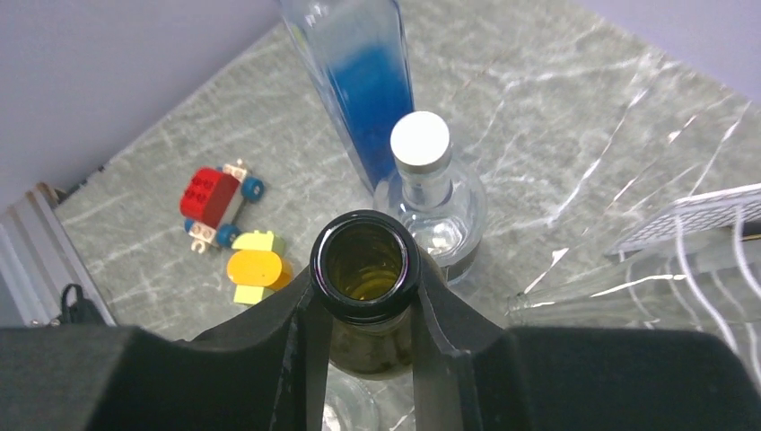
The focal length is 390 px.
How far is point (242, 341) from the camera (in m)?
0.067
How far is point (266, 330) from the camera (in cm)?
7.6
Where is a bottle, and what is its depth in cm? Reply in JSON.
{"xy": [429, 195], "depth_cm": 25.1}
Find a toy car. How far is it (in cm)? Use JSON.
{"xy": [223, 186], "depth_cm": 43.8}
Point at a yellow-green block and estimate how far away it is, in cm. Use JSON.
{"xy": [262, 241], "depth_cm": 43.2}
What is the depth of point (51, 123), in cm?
49.3
